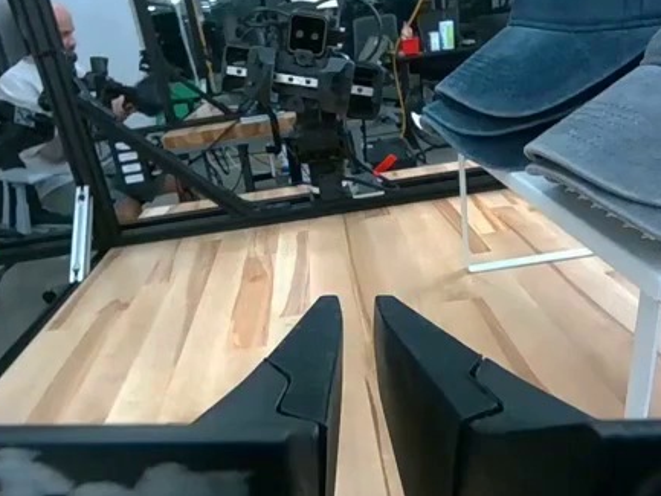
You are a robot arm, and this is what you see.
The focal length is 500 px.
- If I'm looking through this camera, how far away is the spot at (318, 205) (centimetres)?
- 79.6 cm
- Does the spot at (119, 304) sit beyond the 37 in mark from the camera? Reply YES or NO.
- NO
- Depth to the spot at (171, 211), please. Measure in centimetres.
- 88.9 cm
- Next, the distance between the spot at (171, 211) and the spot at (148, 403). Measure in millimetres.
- 514 mm
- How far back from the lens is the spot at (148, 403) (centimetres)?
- 43.4 cm
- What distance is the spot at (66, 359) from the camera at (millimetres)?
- 516 mm
